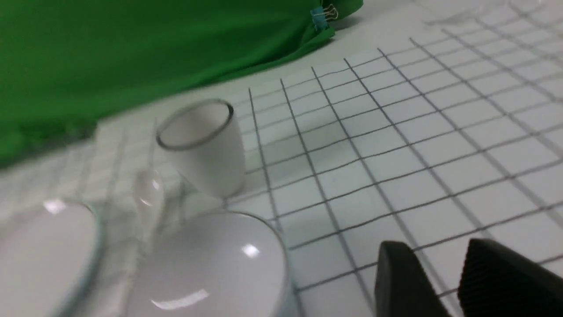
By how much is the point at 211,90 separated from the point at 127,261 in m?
0.313

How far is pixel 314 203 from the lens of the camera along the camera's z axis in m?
0.363

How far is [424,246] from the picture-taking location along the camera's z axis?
293mm

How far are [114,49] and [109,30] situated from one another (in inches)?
1.05

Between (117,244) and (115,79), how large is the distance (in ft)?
1.032

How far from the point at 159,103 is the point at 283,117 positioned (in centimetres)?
24.1

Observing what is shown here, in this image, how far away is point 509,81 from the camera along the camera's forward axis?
1.412 ft

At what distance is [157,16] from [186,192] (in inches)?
11.71

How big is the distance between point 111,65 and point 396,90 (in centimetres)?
42.5

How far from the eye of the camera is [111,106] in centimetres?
63.4

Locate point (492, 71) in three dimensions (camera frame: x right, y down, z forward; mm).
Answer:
(231, -108, 458)

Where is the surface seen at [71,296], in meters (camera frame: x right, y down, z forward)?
(-0.194, 0.116, 0.355)

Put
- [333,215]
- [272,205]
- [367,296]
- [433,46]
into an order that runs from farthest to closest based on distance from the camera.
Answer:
[433,46]
[272,205]
[333,215]
[367,296]

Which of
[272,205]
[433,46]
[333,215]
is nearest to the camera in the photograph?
[333,215]

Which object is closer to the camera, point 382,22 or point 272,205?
point 272,205

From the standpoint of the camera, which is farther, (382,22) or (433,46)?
(382,22)

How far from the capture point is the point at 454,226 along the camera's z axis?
297mm

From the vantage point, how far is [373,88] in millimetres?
495

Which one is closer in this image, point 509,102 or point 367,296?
point 367,296

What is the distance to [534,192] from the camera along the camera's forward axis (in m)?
0.302

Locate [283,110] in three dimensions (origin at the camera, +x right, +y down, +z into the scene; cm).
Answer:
(-0.7, -7.1, 51.1)

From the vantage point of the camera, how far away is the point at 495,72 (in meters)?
0.452

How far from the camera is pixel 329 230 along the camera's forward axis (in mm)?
332
